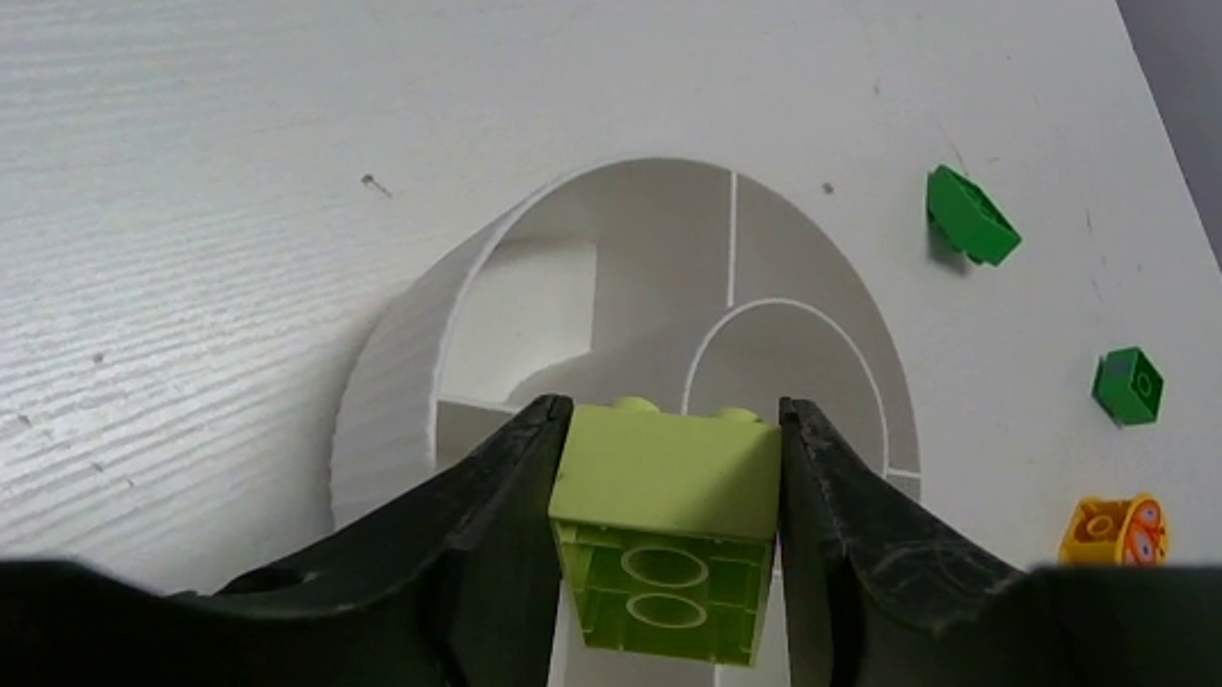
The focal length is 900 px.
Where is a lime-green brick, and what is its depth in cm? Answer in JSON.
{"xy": [665, 500], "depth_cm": 13.0}
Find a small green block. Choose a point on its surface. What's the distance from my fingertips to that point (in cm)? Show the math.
Where the fingertips would meet: at (674, 415), depth ≈ 14.9 cm
Small green block: at (965, 215), depth ≈ 43.1 cm
Ahead = object depth - fingertip depth = 43.1 - 14.9 = 28.2 cm
Right of the fingertips ≈ 12.9 cm
Down from the fingertips ≈ -6.4 cm
Straight-line distance = √(ahead² + right² + down²) = √(28.2² + 12.9² + (-6.4)²) = 31.7 cm
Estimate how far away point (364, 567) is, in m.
0.078
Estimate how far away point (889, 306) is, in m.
0.416
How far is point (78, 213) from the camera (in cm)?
22.5
